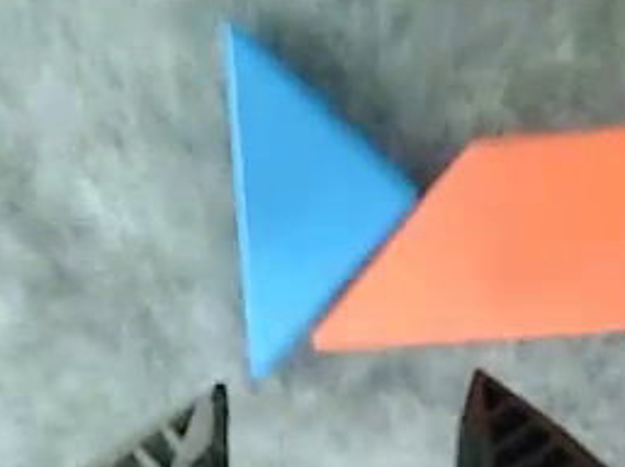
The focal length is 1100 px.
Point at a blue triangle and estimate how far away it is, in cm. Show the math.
Position in the image: (297, 195)
Opposite edges: (235, 200), (414, 187)
Apparent size = sqrt((414 - 235)^2 + (200 - 187)^2) = 179 px
Physical size: about 2.3 cm
Depth = focal length * physical size / apparent size = 1100 * 2.3 / 179 = 14.1 cm
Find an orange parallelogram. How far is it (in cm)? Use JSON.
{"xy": [592, 224], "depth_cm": 13.7}
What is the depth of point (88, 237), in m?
0.157
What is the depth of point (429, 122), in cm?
14.7
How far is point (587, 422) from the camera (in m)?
0.155
